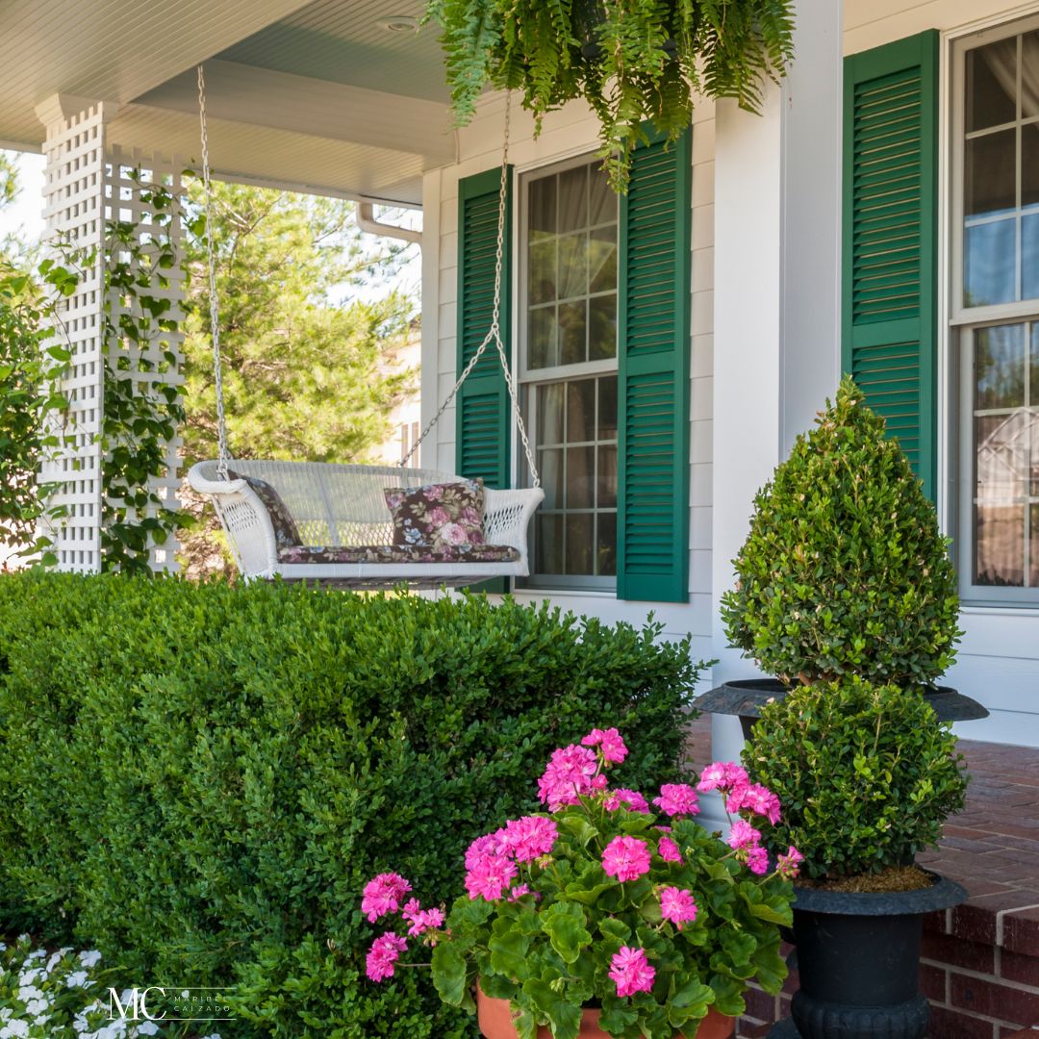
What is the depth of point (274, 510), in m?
4.820
